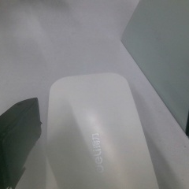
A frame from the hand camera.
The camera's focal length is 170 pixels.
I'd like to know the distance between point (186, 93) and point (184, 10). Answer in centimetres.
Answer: Somewhere around 6.2 centimetres.
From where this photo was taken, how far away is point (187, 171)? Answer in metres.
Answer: It's about 0.120 metres away.
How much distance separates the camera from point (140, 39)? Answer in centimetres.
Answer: That's 16.7 centimetres.
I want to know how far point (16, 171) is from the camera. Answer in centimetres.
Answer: Estimated at 7.1 centimetres.
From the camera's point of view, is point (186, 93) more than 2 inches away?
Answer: yes
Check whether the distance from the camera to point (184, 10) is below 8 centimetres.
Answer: no
